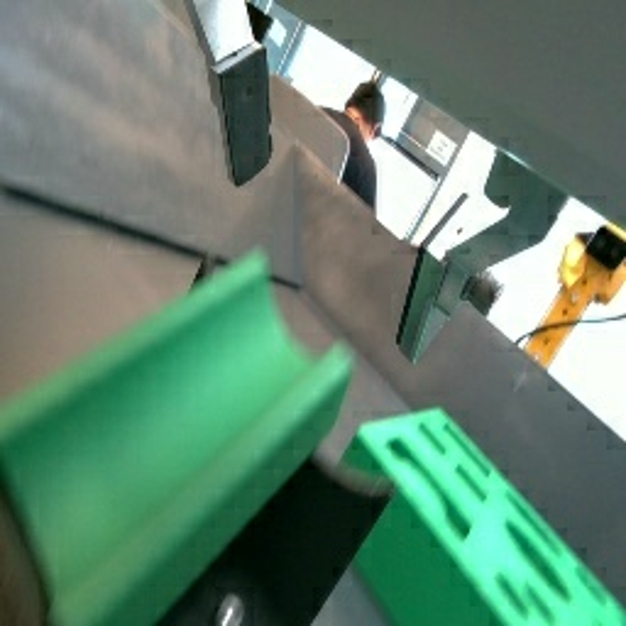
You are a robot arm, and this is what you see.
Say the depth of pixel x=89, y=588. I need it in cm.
8.8 cm
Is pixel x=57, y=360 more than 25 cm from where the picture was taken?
no
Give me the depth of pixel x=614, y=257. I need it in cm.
49.9 cm
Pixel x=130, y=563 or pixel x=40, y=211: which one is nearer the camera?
pixel x=130, y=563
